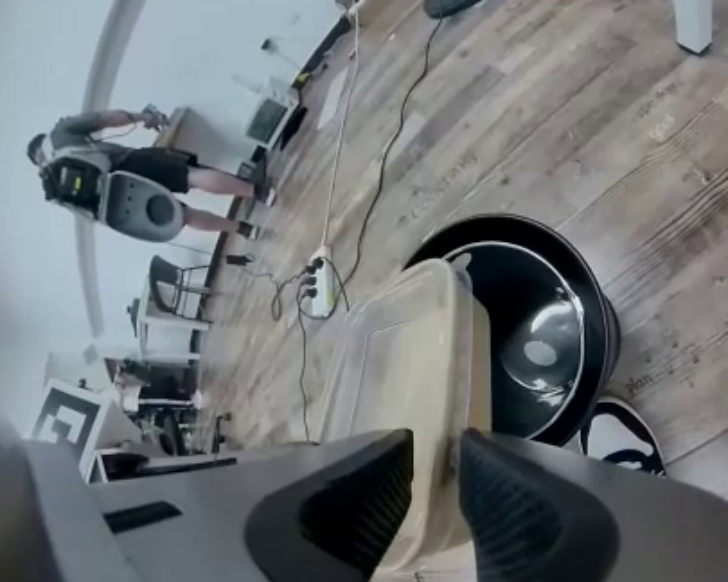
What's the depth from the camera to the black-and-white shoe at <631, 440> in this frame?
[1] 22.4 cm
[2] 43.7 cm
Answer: [1]
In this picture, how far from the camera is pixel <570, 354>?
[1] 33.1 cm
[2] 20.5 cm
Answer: [1]
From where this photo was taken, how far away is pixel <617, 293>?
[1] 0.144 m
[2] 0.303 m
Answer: [2]
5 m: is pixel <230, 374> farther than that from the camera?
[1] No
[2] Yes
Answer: [1]
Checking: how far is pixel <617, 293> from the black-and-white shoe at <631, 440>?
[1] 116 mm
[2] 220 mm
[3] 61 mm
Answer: [2]
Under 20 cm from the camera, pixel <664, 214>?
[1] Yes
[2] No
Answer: [2]
